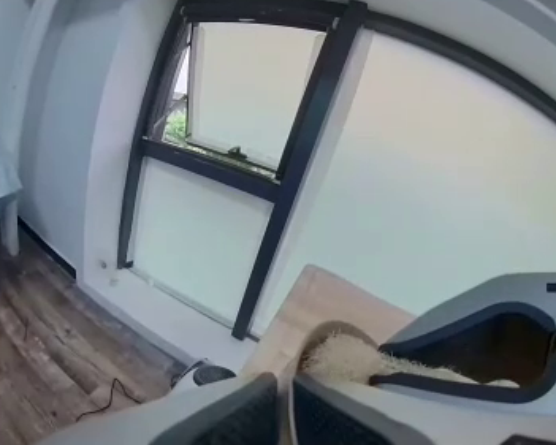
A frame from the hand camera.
Input: Is the spot at pixel (271,73) less than 0.6 metres from the camera? Write 1 for yes and 0 for no.
Output: 0
Input: Is it the case that the spot at pixel (216,341) is closer to the camera than the spot at pixel (327,57)? Write 1 for yes and 0 for no.
Output: 0
Input: Measure the straight-line distance from the spot at pixel (216,341) to the spot at pixel (327,57). (Unit: m)
Output: roughly 1.399 metres
Input: Checking: how far is the spot at pixel (285,178) from my camera right now? (Unit: m)
Output: roughly 0.970 metres
Input: Camera-wise, the spot at pixel (228,355) or the spot at pixel (78,388), which is closer?
Output: the spot at pixel (78,388)
